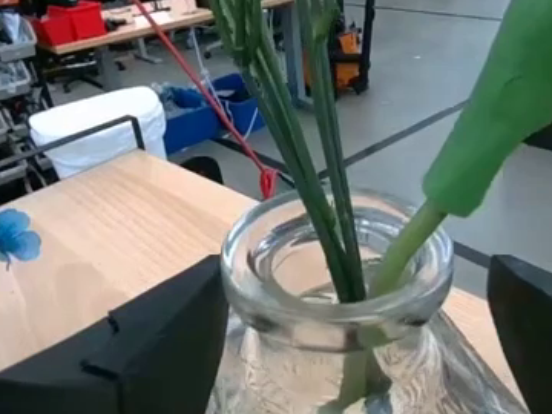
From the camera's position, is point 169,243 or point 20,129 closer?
point 169,243

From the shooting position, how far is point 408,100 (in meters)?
3.041

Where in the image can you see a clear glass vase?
(338, 356)

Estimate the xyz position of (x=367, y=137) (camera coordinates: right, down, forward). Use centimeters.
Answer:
(50.0, -38.0, 266.0)

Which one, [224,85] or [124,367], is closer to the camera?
[124,367]

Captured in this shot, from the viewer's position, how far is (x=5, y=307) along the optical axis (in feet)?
0.974

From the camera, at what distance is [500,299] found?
0.322 ft

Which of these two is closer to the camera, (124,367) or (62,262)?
(124,367)

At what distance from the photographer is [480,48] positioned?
12.486 ft

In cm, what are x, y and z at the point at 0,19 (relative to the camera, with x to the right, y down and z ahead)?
(-99.4, -68.3, 183.0)

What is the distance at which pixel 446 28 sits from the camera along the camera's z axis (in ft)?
14.339

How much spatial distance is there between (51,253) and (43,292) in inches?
1.64

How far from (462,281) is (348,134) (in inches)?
49.94

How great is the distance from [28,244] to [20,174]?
199.5 cm

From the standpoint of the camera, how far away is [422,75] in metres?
3.397

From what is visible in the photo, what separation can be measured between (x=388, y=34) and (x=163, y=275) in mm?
4539

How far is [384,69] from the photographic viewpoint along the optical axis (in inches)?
141.24

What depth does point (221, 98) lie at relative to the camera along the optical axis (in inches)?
113.15
